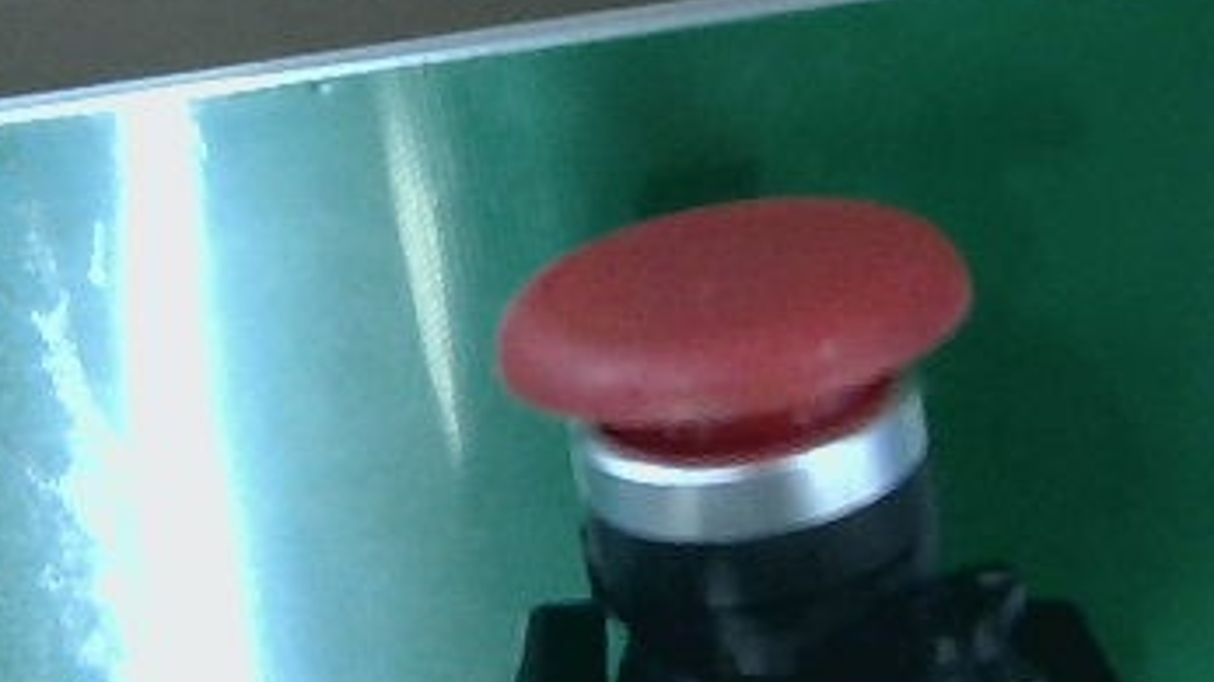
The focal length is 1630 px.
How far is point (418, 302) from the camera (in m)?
0.166
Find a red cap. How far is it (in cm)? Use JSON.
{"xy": [736, 306], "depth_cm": 14.3}
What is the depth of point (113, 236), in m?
0.166
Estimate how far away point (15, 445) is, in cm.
17.1
